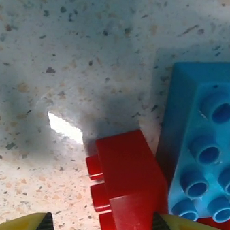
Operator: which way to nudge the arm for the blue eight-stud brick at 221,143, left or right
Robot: right
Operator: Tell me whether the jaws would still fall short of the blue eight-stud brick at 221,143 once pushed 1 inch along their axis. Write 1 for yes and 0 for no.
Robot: 0
